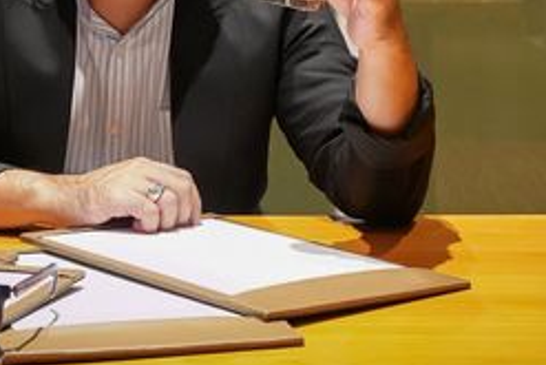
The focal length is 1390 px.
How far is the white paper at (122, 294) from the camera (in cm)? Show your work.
Endpoints: (13, 326), (233, 314)
Real span ≈ 18.5 cm
Span in the image = sqrt((233 - 13)^2 + (326 - 314)^2) = 220 px
Depth = focal length * real span / span in the image = 1390 * 18.5 / 220 = 116.9 cm
